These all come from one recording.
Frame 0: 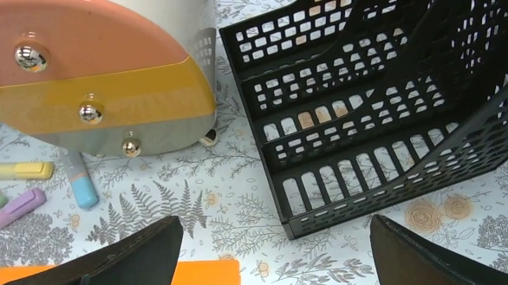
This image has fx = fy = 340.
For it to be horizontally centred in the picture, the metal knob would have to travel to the right.
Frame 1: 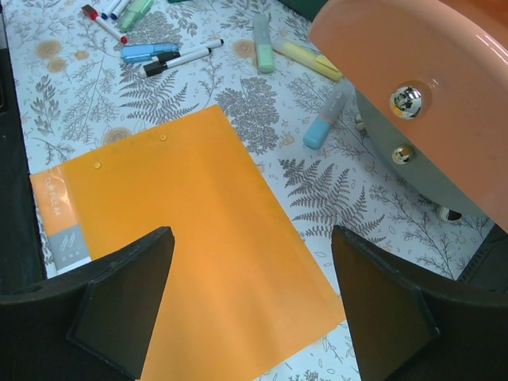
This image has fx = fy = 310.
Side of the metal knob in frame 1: right.
